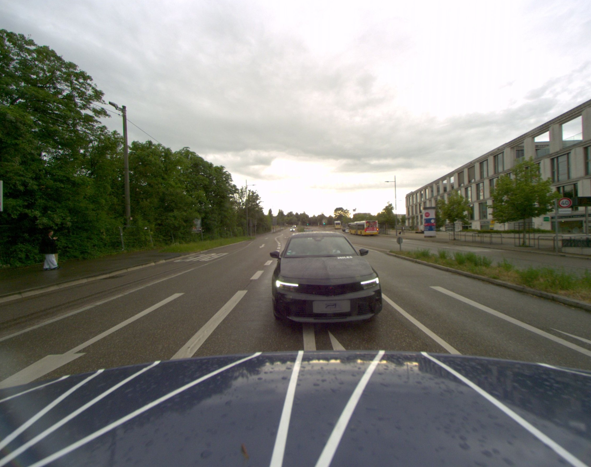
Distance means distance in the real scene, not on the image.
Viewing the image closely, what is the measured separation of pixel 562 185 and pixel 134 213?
5056 cm

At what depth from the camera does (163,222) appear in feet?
76.5

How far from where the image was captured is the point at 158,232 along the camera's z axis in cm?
2361

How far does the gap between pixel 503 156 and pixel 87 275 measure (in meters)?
55.3

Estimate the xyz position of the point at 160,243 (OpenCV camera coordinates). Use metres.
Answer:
(-12.63, 0.93, 22.72)

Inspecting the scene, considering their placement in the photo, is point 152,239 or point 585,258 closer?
point 585,258

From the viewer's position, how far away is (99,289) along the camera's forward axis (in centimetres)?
798

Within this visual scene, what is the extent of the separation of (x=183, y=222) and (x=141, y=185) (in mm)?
5024

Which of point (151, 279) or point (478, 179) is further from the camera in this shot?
point (478, 179)

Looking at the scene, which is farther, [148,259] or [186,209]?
[186,209]

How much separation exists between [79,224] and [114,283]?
327 inches

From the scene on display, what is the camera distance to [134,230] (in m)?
19.4

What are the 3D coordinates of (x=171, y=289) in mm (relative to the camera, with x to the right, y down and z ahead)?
(-3774, 1713, 7430)

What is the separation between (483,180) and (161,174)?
54403 mm

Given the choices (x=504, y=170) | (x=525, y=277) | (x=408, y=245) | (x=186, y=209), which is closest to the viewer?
(x=525, y=277)

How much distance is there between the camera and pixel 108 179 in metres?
20.2

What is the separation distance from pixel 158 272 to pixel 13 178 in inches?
254

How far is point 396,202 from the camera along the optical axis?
40.0 meters

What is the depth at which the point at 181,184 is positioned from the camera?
3057 cm

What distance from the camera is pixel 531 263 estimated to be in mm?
11443

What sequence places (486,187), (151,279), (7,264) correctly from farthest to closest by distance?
(486,187) → (7,264) → (151,279)

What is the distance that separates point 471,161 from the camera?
49.4 metres

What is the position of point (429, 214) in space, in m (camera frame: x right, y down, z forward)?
(17.87, -2.56, 31.34)
